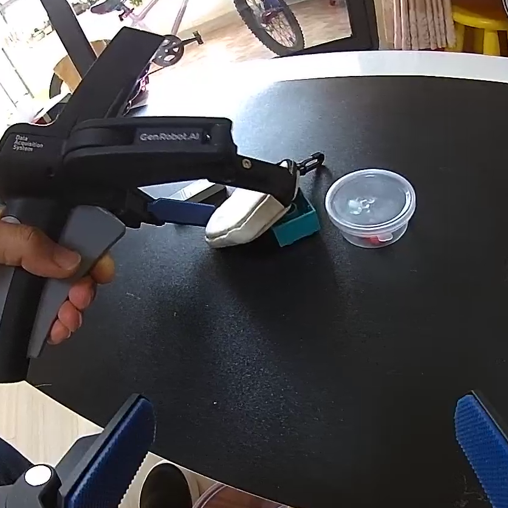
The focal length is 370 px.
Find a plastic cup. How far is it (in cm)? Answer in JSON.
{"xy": [371, 206], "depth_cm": 23.7}
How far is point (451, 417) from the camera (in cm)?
17.5
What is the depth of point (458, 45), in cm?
107.9
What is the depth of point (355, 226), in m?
0.230
